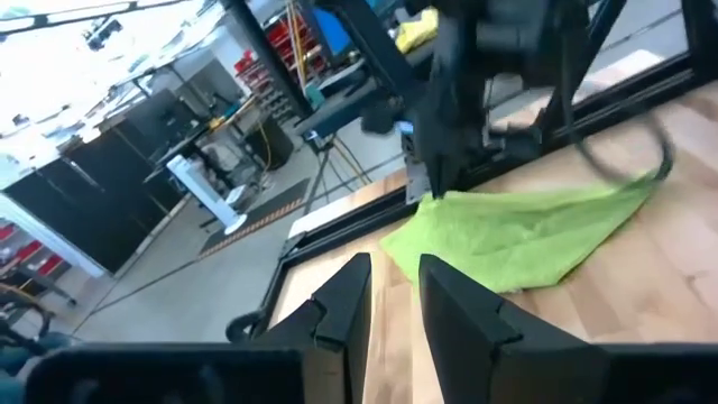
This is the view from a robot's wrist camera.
What is the depth separation between pixel x=449, y=66 and pixel x=86, y=34, the farther of the two? Reply in plain English. The additional distance from the camera to pixel x=86, y=34, beyond pixel x=449, y=66, is 4243 mm.
How much farther off is pixel x=6, y=128 than pixel x=429, y=357? Reply in plain English. Along the optical axis, pixel x=6, y=128 lies beyond pixel x=429, y=357 by 3963 mm.
What is the depth value of pixel x=331, y=255? Reply in plain English. Along the camera's viewing axis, pixel x=331, y=255 is 675 mm out.
Is pixel x=355, y=303 nearer to the point the photo was taken from than pixel x=202, y=18? Yes or no? yes
how far is it pixel x=355, y=303 to pixel x=331, y=255
Reply in plain English. distance from pixel x=355, y=303 to pixel x=331, y=255 is roughly 610 mm
